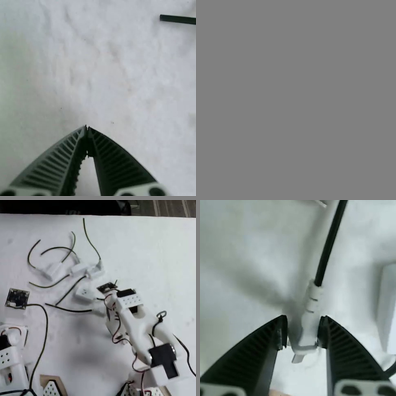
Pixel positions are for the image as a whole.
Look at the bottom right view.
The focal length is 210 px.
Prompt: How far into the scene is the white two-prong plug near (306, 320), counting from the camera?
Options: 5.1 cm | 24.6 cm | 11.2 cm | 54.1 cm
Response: 11.2 cm

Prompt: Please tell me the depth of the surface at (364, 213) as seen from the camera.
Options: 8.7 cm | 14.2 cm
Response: 8.7 cm

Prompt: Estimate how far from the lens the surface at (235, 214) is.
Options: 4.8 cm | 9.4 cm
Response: 9.4 cm

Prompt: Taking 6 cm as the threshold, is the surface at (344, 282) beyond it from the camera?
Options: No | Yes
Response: Yes

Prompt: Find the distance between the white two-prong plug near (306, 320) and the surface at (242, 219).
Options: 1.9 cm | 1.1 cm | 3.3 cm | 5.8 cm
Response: 5.8 cm

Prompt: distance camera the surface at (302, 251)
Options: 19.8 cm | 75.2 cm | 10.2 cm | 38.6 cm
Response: 10.2 cm

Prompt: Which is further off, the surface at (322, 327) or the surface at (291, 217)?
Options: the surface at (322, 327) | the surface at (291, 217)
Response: the surface at (322, 327)

